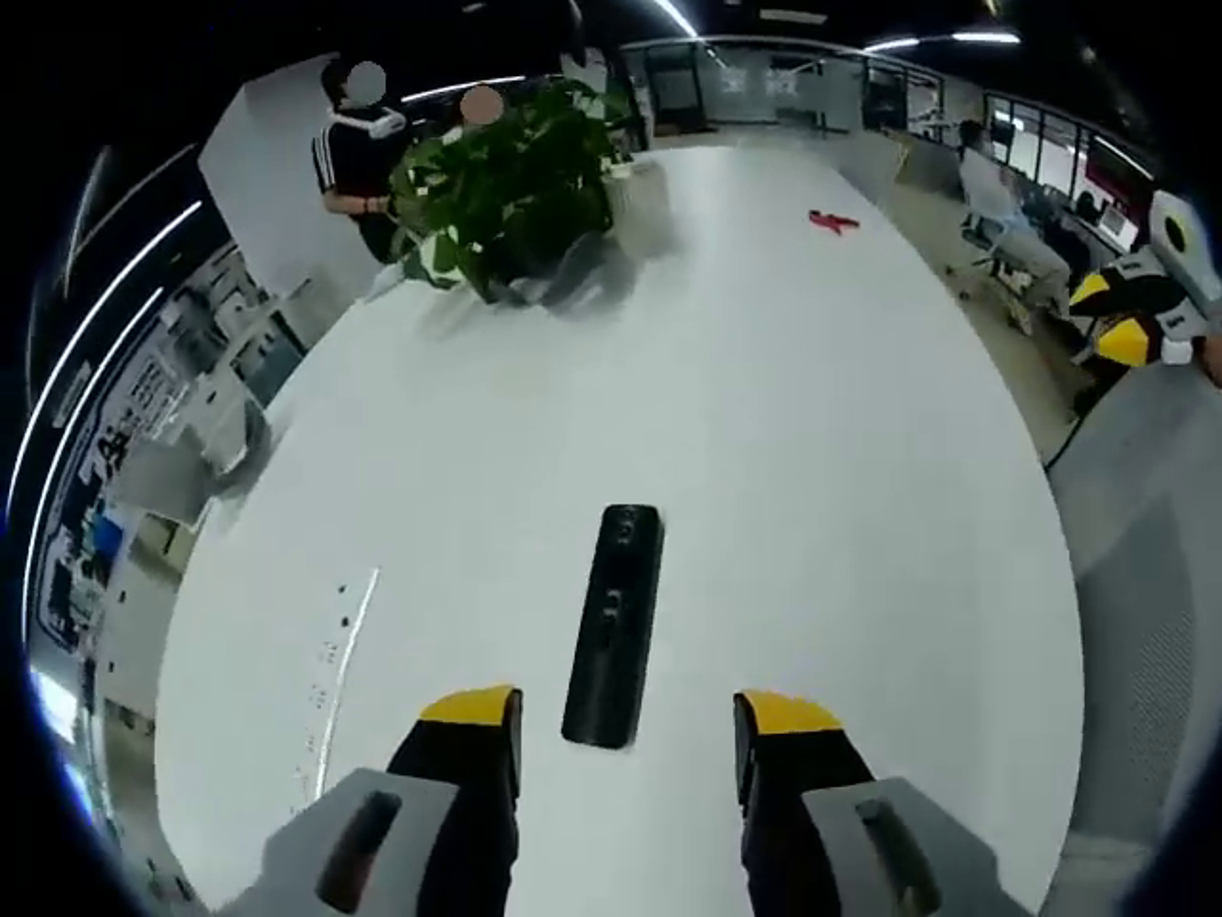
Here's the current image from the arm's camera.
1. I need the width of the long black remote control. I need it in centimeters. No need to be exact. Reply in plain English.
It's about 4 centimeters across.
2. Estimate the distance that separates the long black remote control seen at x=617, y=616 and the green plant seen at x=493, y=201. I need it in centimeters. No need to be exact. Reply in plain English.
That's roughly 47 centimeters.
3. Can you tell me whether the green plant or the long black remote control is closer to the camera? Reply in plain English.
The long black remote control is closer to the camera.
